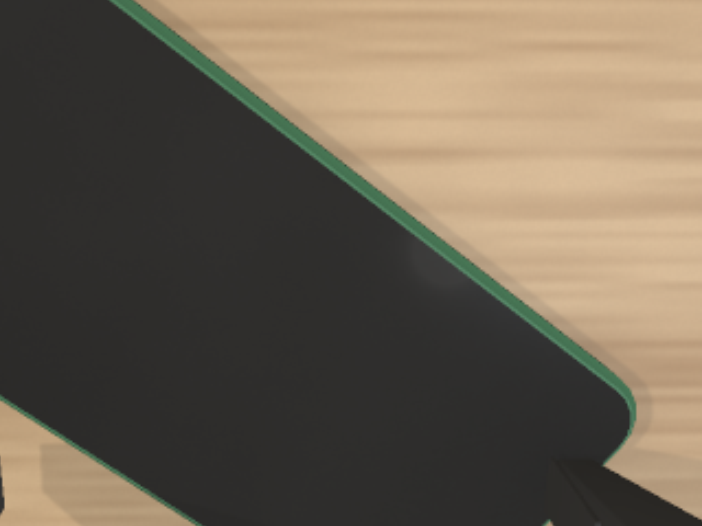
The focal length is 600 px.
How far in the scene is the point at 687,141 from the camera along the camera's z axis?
0.361 feet

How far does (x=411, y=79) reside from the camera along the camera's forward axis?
100mm

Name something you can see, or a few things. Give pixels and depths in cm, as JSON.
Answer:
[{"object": "phone", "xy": [185, 283], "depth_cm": 9.7}]

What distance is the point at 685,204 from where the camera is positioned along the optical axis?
0.114 meters

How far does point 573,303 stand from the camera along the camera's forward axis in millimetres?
117
